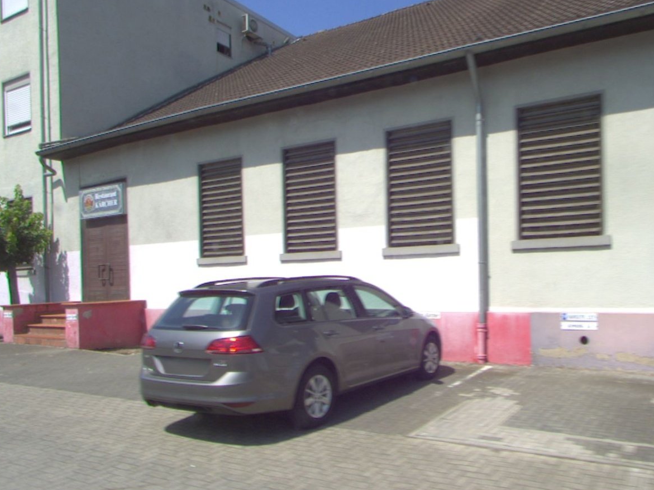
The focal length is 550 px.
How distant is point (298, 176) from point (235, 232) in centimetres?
204

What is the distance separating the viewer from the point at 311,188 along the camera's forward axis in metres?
11.1

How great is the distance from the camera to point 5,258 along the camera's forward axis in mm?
15142

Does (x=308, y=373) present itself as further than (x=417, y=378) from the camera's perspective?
No

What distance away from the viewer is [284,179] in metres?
11.5

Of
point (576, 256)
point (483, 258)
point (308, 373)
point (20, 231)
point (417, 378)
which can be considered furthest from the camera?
point (20, 231)

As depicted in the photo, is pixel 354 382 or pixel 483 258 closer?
pixel 354 382

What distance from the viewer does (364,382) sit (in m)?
6.15

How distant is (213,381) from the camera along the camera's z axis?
4979mm

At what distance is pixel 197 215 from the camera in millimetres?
12928

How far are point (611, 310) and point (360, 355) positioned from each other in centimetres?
415

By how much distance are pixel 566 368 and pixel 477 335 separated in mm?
1495

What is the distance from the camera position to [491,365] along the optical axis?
27.8 ft

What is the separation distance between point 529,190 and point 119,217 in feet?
33.8

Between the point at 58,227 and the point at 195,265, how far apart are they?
5.45m

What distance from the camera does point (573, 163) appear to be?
8.09 meters

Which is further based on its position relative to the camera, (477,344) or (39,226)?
(39,226)

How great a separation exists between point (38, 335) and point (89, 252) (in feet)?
8.72

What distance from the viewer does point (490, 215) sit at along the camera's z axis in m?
8.81

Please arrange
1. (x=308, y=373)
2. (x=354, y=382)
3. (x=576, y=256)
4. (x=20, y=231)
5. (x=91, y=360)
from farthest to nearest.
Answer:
(x=20, y=231), (x=91, y=360), (x=576, y=256), (x=354, y=382), (x=308, y=373)

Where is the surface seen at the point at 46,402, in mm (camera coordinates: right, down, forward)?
(-3534, 1942, 7348)

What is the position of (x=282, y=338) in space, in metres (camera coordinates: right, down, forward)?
(-0.41, 0.85, 5.20)

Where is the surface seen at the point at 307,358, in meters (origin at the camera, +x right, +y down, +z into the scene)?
(-0.18, 1.06, 5.34)
